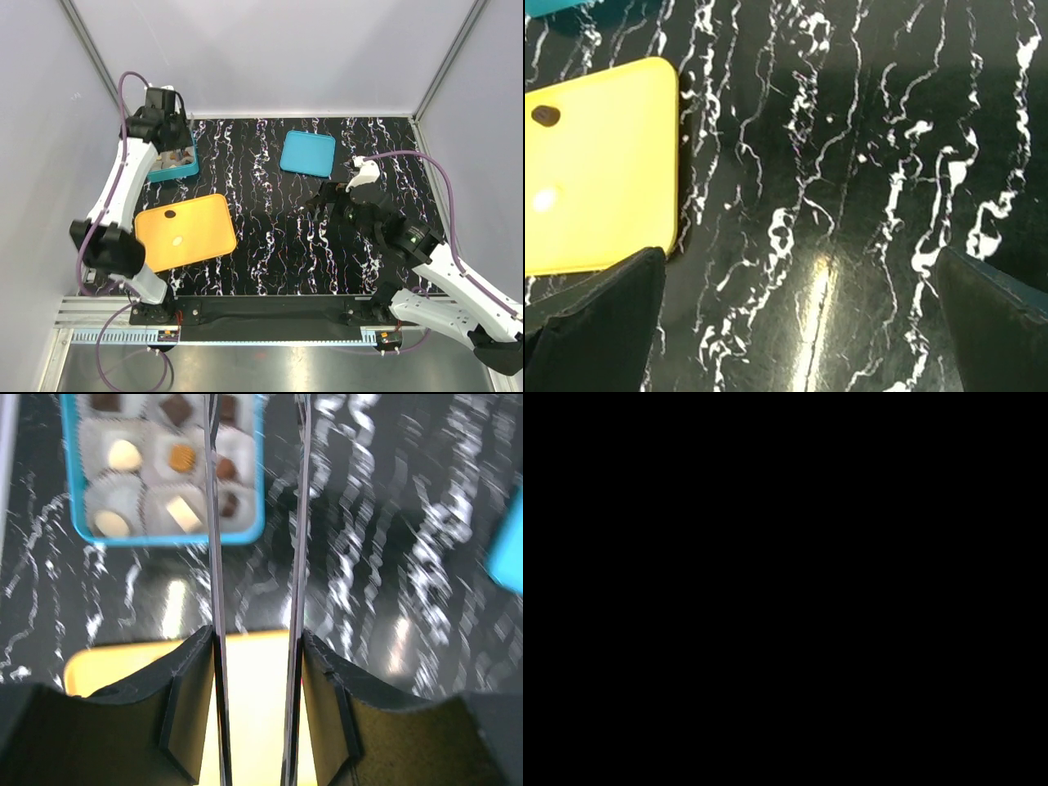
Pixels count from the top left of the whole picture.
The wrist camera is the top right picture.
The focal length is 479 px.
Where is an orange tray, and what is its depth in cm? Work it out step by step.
Position in the image: (575, 186)
Edges: (570, 81), (570, 273)
Apparent span = 273 - 81 = 192 px
Actual span ≈ 22.4 cm
Distance = focal length * actual span / apparent span = 479 * 22.4 / 192 = 55.9 cm
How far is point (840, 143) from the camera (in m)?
0.423
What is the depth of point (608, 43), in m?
0.557
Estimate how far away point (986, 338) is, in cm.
11.0
